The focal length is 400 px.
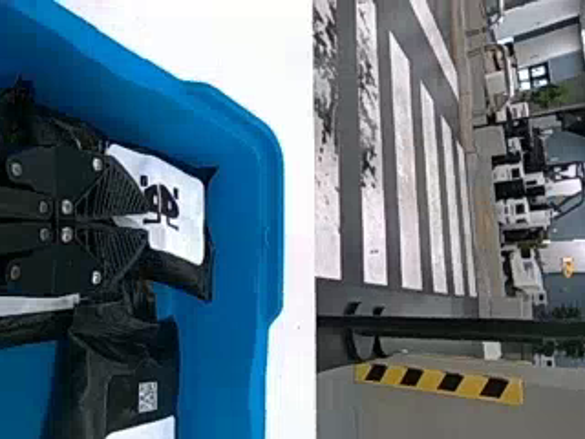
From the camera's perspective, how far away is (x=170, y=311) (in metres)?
0.254

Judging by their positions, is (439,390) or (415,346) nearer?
(439,390)

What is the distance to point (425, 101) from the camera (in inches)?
154.50

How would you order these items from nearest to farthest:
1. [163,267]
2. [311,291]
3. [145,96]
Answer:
[145,96] → [163,267] → [311,291]

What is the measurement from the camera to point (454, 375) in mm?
2041

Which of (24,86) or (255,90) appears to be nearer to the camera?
(24,86)

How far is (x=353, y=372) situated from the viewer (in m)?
2.175

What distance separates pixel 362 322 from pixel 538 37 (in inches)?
245.19

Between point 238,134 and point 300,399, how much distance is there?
10.28 inches

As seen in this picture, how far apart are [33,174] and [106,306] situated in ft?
0.344

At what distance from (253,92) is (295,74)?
0.287 ft

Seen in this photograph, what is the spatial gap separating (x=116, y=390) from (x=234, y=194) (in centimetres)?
13.2

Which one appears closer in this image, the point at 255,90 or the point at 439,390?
the point at 255,90

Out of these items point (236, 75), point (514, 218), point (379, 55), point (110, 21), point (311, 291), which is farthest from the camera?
point (514, 218)

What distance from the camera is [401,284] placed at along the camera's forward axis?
291.6cm

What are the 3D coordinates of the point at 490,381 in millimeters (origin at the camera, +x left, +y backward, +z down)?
(-945, -1949, 776)

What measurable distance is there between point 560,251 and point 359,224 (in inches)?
184.17

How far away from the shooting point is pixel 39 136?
0.176 m

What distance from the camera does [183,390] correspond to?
0.244 metres

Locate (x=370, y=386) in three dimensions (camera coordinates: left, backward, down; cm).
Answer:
(-42.9, -223.7, 93.3)

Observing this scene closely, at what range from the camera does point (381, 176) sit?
2.773 metres

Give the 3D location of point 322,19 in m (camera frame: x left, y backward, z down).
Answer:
(-0.168, -2.254, -1.139)

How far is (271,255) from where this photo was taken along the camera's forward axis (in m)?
0.245
